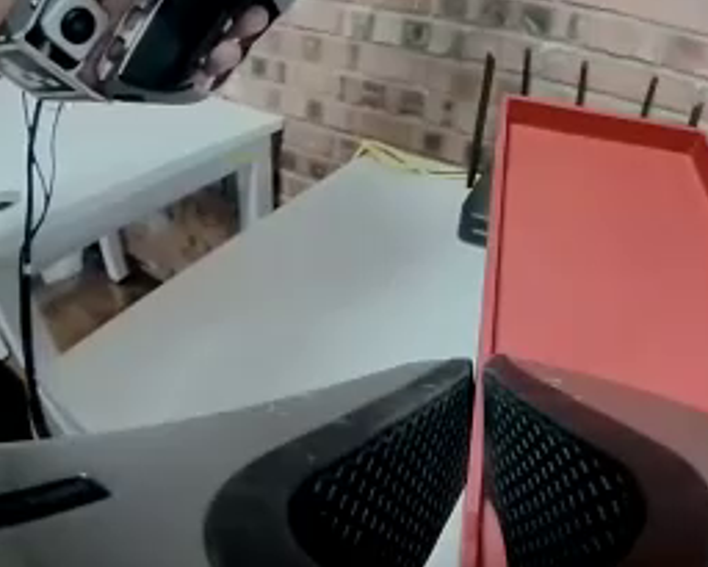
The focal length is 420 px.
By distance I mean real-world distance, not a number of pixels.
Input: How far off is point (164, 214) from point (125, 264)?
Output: Approx. 45.5 centimeters.
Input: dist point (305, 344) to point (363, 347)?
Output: Approx. 5.4 centimeters.
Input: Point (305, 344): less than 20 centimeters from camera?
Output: No.
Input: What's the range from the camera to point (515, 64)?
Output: Approx. 57.4 centimeters.
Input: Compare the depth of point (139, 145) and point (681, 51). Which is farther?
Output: Point (139, 145).
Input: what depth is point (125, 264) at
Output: Approx. 169.3 centimeters.
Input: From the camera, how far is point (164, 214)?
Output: Approx. 137.5 centimeters.
